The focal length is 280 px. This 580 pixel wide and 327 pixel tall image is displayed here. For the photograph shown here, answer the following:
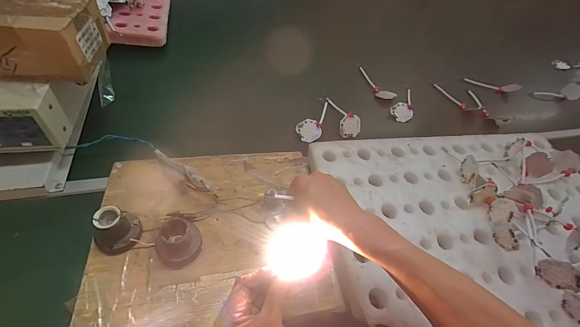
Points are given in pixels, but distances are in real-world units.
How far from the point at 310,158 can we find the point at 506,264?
0.341 metres

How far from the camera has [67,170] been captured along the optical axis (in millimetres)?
469

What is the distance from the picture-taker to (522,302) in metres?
0.405

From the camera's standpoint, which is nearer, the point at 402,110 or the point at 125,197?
the point at 125,197

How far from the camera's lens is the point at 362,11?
80.24 inches

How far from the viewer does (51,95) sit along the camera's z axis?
1.376ft

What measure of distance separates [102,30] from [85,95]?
0.399 feet

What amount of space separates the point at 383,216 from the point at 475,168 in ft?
0.597

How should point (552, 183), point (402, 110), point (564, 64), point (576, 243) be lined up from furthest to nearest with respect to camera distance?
point (564, 64), point (402, 110), point (552, 183), point (576, 243)

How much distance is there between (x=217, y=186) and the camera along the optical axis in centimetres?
46.5

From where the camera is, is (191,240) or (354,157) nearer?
(191,240)

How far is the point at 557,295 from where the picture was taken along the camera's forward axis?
403mm

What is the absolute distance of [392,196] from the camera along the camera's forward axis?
0.476 meters

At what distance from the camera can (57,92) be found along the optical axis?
1.438ft

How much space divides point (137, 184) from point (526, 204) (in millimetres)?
631

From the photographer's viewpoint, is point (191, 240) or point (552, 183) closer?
point (191, 240)

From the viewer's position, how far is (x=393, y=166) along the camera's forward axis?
0.518m

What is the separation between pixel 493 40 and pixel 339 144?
1171 millimetres

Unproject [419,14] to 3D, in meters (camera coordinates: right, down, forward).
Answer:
(0.755, -0.864, 1.658)

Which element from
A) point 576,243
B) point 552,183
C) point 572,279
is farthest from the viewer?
point 552,183

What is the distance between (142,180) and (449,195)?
1.688 feet

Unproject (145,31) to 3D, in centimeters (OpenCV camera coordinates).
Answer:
(-34.6, -31.5, 68.2)

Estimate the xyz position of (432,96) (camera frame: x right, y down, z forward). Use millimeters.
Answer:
(361, -170, 721)
